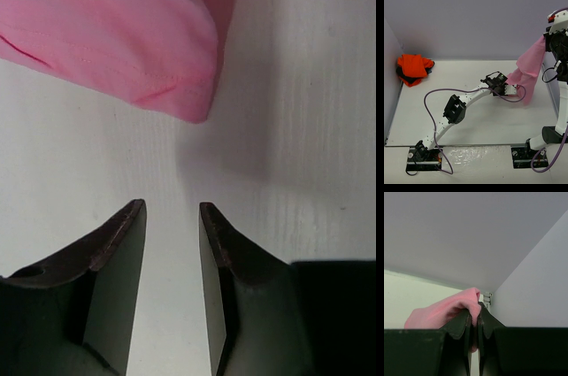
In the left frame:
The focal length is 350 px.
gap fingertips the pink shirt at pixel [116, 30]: 3.2 inches
